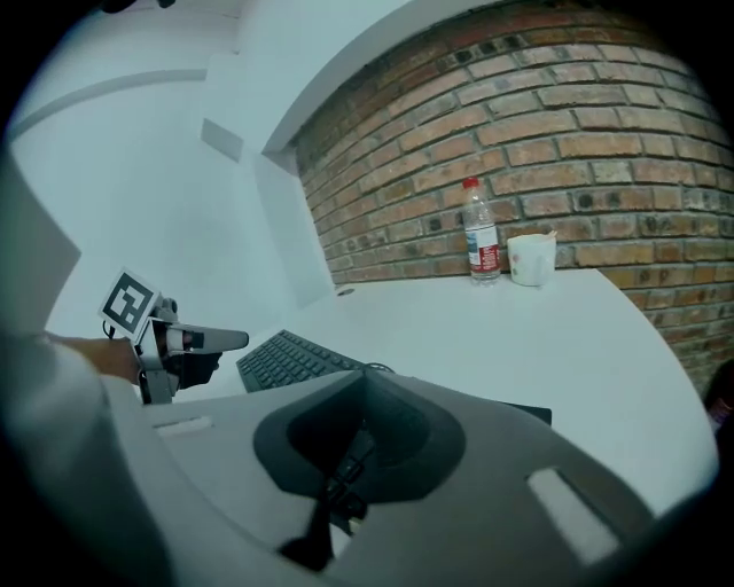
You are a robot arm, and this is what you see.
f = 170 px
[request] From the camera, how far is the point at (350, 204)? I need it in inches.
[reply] about 22.3 inches
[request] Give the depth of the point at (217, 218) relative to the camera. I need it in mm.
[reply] about 550 millimetres
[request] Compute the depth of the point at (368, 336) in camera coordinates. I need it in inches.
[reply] about 12.0 inches
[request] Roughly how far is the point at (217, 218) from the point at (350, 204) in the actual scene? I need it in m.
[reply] about 0.553 metres
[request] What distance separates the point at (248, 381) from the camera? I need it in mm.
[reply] about 221 millimetres
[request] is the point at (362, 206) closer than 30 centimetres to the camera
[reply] no
